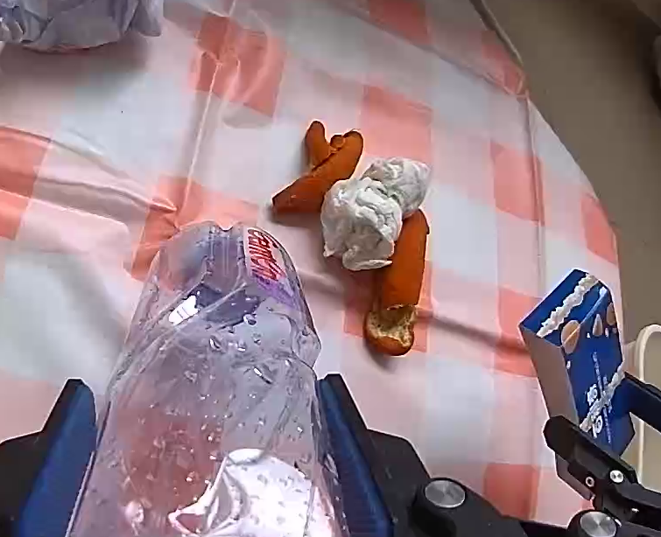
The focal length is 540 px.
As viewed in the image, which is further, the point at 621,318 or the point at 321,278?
the point at 621,318

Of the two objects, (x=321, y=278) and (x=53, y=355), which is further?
(x=321, y=278)

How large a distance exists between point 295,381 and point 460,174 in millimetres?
272

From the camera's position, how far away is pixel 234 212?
262mm

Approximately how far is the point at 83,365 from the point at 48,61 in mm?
158

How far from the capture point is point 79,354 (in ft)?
0.684

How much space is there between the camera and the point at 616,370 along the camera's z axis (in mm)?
239

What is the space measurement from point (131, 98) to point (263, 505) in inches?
9.07

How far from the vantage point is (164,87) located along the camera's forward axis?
0.263 metres

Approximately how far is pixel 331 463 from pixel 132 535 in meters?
0.041

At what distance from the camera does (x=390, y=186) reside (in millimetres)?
277

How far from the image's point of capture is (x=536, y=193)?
1.252 ft

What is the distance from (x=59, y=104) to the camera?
233 mm

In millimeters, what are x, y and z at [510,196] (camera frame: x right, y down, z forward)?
(131, -50, 370)

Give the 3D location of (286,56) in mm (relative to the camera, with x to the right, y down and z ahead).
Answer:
(-22, -127, 307)

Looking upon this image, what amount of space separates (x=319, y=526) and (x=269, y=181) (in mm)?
215

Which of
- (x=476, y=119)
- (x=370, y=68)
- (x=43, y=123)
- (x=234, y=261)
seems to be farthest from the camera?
(x=476, y=119)

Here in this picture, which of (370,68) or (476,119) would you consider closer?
(370,68)

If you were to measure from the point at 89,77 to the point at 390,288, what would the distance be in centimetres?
18.9

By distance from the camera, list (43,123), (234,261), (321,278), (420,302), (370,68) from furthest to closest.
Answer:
(370,68)
(420,302)
(321,278)
(43,123)
(234,261)

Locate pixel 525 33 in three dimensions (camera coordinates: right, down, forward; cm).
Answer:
(42.2, -46.4, 98.2)

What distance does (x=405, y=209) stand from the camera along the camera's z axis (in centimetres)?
28.3

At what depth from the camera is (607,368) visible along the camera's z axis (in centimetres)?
23.3
